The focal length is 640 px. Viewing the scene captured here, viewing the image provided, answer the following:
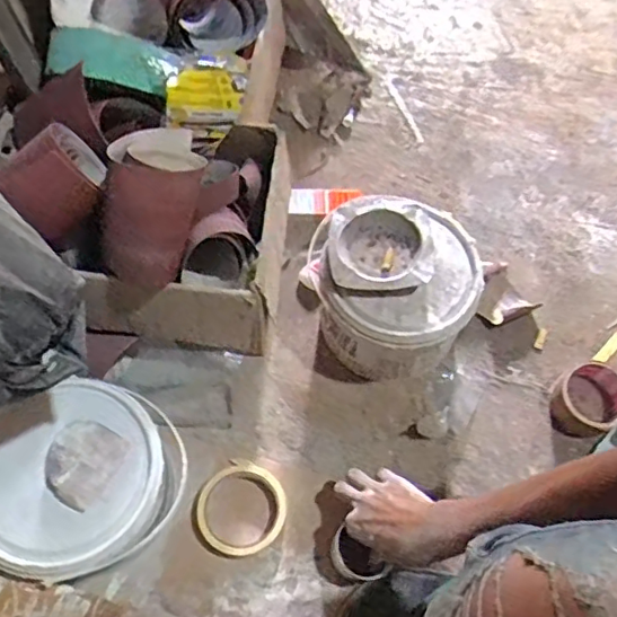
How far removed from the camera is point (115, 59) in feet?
2.172

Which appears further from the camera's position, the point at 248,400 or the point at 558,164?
the point at 558,164

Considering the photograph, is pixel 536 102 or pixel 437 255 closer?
pixel 437 255

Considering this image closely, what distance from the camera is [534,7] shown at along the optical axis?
122.3cm

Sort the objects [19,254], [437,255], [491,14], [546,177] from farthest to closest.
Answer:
[491,14] > [546,177] > [437,255] > [19,254]

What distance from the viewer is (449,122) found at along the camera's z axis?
3.358ft

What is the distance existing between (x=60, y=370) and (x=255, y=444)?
12.44 inches

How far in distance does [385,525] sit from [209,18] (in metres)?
0.670

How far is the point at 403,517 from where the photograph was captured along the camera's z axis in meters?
0.602

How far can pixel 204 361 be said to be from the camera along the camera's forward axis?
2.611 feet

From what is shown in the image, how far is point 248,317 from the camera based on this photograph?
67.4 cm

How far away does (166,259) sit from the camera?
0.633 meters

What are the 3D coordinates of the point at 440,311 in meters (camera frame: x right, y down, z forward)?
(0.145, 0.004, 0.692)

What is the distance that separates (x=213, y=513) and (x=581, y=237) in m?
0.646

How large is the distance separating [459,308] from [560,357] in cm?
22.4

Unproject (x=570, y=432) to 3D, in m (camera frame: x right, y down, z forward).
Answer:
(0.330, 0.156, 0.784)

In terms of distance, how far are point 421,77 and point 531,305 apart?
1.486ft

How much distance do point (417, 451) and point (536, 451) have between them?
0.489ft

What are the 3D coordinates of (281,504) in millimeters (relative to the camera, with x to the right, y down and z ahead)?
(-30, 217, 696)

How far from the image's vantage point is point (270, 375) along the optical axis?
0.797 m

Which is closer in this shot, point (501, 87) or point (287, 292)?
point (287, 292)

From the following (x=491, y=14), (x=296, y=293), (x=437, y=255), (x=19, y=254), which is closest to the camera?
(x=19, y=254)

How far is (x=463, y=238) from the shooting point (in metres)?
0.746
